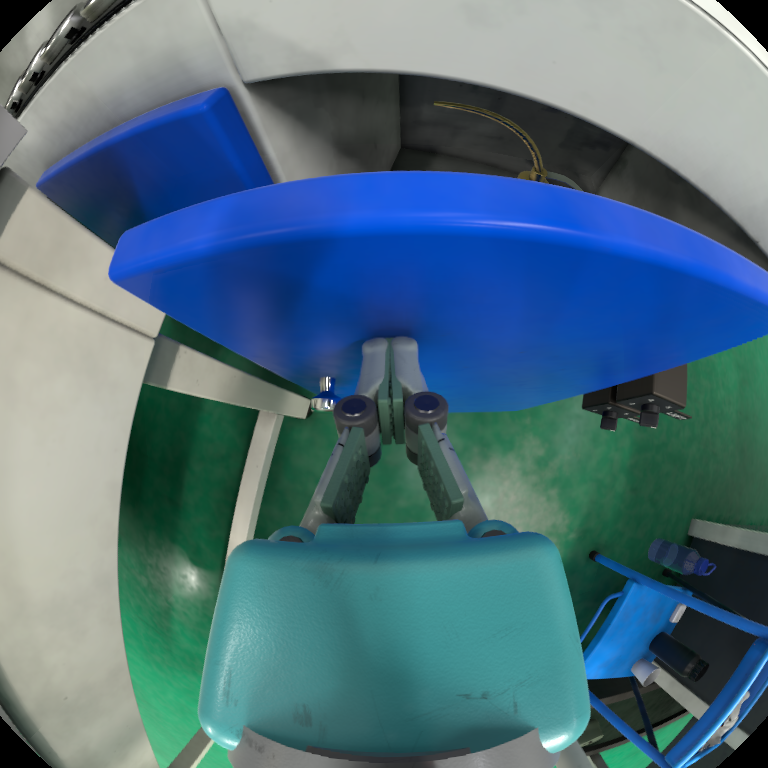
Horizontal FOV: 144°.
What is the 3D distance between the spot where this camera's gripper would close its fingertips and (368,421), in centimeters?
4.2

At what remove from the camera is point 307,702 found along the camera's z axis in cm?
2.8

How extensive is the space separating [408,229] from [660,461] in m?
1.11

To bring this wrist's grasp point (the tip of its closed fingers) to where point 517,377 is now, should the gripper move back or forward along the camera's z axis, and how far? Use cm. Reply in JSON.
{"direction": "forward", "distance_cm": 10.5}

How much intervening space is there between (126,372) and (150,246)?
136 mm

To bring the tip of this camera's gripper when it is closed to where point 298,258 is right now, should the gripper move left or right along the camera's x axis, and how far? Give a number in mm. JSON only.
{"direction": "left", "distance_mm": 26}

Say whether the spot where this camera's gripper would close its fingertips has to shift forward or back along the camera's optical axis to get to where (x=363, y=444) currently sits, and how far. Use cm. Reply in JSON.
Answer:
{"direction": "back", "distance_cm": 3.8}

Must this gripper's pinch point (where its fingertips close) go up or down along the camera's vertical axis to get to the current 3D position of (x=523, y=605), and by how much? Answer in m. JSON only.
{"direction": "down", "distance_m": 0.042}

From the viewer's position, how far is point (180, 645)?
2.135 feet

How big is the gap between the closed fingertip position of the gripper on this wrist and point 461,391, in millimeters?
202

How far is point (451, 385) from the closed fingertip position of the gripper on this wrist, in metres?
0.16

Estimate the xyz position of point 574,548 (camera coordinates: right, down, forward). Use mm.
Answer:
(540, 466, 662)

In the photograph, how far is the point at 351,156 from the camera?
0.836 ft

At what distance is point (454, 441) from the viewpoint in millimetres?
738

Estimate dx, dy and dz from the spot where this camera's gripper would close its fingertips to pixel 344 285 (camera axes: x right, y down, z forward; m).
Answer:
(-0.016, -0.027, -0.044)

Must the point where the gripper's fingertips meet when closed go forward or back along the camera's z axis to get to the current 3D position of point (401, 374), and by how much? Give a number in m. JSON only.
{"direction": "back", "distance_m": 0.021}

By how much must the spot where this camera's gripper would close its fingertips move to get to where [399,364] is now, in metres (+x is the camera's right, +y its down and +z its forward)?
(0.003, -0.004, -0.016)

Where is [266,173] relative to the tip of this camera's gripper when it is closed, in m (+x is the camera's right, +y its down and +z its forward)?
(-0.080, -0.134, 0.021)

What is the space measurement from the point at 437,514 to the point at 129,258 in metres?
0.13

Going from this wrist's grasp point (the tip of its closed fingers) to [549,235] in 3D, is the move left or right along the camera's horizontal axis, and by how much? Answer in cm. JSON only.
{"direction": "right", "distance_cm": 3.8}
